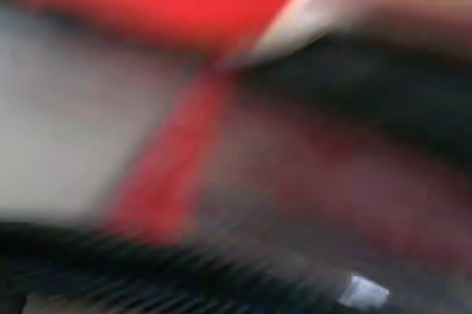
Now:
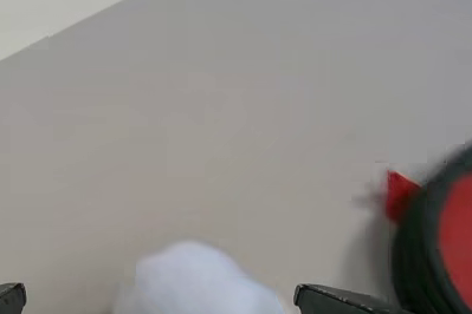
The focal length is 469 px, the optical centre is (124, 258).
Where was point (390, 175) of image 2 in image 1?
out of view
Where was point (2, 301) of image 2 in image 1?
on the gripper
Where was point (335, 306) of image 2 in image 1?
on the gripper
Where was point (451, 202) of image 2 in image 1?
out of view
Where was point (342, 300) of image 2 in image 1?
on the gripper
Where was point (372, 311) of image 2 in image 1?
on the gripper
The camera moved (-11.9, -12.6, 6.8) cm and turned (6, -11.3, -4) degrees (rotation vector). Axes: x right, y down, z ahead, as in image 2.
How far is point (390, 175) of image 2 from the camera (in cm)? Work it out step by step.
In image 1: out of view, so can't triangulate
Depth by eye ≈ 21.3 cm
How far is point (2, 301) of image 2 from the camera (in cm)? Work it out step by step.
In image 1: it moves with the camera, so can't triangulate
Depth by eye ≈ 8.8 cm
